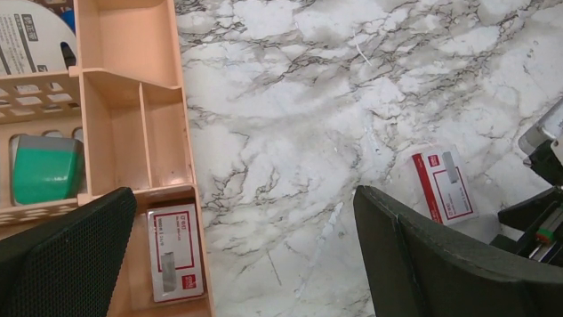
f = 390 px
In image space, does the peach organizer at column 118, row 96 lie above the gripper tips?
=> yes
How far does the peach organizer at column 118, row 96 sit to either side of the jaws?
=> 0.099 m left
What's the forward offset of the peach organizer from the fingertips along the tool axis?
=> 0.131 m
